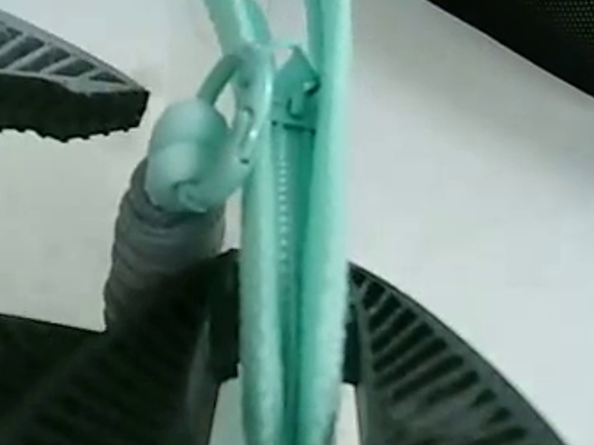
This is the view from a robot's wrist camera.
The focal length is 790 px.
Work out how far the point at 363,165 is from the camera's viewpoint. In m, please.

0.388 metres

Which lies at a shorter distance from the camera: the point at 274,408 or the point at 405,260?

The point at 274,408

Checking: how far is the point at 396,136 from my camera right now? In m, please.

0.405 metres

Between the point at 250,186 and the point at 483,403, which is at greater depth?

The point at 250,186

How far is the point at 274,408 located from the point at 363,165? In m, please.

0.281 metres

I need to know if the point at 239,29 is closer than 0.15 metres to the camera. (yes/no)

Yes

